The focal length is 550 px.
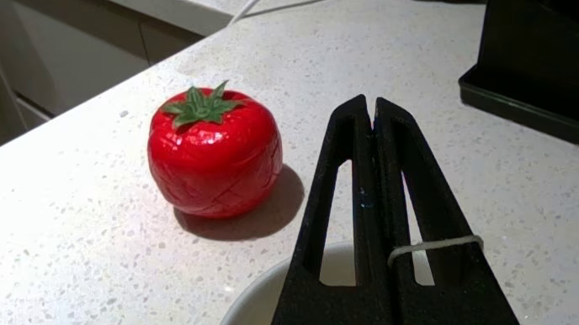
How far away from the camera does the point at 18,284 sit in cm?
30.9

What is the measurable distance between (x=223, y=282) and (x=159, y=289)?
3.4cm

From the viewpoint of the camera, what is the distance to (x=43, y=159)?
0.39 meters

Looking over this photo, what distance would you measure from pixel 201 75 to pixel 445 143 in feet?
0.70

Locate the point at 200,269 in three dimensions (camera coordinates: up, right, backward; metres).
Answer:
(-0.059, -0.048, -0.307)

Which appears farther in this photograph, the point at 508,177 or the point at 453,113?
the point at 453,113

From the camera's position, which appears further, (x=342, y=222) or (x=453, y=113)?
(x=453, y=113)

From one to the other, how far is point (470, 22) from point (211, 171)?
329 millimetres

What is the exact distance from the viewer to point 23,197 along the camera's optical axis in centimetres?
36.4

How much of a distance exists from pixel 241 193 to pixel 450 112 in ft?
0.59

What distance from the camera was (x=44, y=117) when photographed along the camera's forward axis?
3.864 ft

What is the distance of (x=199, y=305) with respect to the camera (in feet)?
0.95

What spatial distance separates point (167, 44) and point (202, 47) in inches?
8.34

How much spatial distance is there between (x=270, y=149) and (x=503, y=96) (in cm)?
18.2

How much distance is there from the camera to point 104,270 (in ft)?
1.02

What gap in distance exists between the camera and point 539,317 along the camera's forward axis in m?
0.27

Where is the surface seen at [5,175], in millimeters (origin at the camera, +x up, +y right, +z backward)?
(-9, -191, -382)

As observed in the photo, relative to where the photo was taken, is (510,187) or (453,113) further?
(453,113)

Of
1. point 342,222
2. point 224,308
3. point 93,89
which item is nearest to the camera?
point 224,308

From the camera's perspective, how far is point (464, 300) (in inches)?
3.07

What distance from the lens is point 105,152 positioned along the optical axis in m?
0.39

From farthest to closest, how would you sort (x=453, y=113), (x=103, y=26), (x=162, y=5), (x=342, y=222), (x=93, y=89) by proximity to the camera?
1. (x=93, y=89)
2. (x=103, y=26)
3. (x=162, y=5)
4. (x=453, y=113)
5. (x=342, y=222)

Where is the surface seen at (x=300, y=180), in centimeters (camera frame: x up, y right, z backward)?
(-1.1, 0.8, -35.6)
